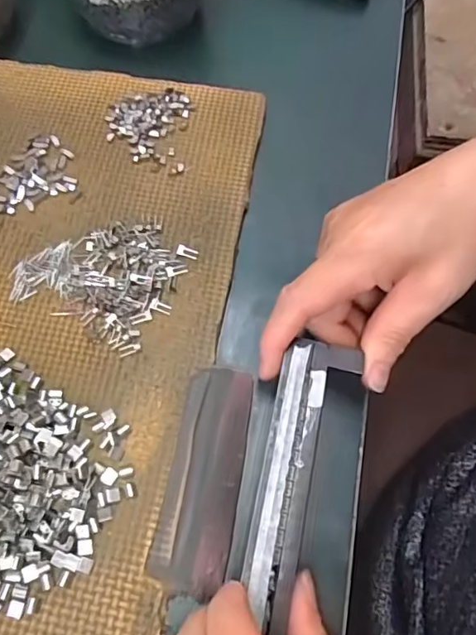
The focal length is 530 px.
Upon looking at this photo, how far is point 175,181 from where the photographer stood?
330mm

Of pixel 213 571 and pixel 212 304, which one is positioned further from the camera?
pixel 212 304

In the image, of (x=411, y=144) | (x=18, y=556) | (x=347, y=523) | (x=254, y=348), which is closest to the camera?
(x=18, y=556)

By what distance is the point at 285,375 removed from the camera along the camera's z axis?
256 mm

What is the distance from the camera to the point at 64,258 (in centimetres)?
30.1

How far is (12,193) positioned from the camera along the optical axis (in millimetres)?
316

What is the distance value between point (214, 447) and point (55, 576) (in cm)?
9.2

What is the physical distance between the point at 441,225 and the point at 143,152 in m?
0.189

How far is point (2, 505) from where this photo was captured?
23.0 centimetres

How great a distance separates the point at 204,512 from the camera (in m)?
0.243

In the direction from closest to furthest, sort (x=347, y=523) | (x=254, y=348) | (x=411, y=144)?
(x=347, y=523)
(x=254, y=348)
(x=411, y=144)

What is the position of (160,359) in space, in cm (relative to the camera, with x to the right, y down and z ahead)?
(-4.2, 2.3, 27.9)

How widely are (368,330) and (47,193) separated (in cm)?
20.8

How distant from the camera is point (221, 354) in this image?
28.9 cm

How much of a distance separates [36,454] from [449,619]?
209mm

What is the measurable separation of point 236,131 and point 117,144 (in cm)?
7.9

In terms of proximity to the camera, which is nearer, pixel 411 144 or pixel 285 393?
pixel 285 393

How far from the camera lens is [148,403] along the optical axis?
0.881ft

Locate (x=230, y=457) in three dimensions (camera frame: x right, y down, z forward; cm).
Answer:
(-0.5, 6.8, 25.7)

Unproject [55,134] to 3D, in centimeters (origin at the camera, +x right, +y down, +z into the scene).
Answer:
(-12.2, -12.2, 34.1)

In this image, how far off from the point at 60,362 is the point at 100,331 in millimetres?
27

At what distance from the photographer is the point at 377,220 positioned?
24.3cm
